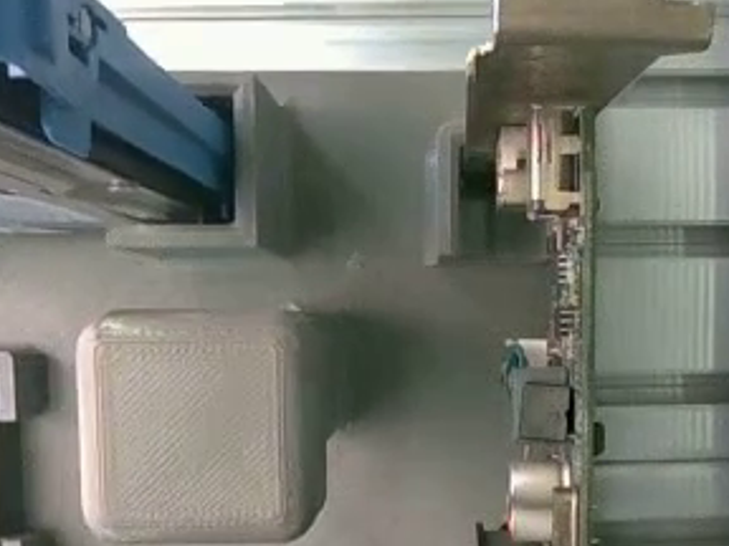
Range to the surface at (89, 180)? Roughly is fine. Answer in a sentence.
The surface at (89, 180) lies at roughly 174 millimeters from the camera.
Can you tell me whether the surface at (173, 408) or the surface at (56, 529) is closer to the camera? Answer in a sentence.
Comparing how far the surface at (173, 408) and the surface at (56, 529) are from the camera, the nearer is the surface at (173, 408).
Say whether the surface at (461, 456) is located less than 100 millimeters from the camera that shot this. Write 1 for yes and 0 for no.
0
